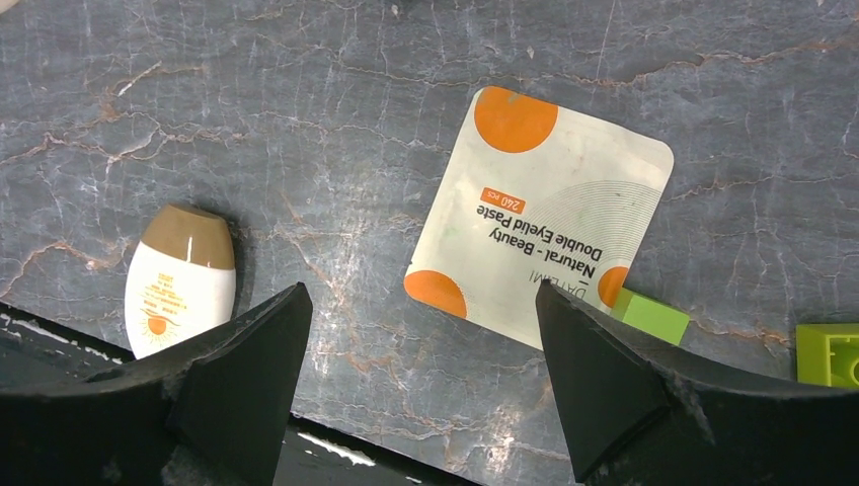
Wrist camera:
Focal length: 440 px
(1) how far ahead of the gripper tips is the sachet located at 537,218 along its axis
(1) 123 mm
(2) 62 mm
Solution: 2
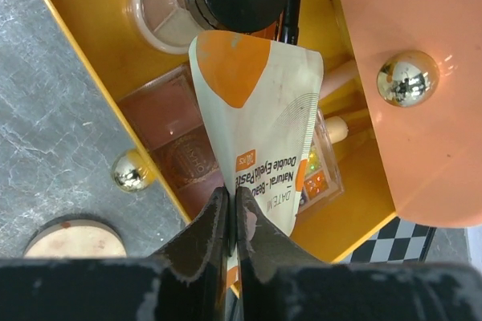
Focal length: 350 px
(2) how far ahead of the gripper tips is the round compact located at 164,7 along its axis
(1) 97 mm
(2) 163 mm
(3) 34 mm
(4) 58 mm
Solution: 1
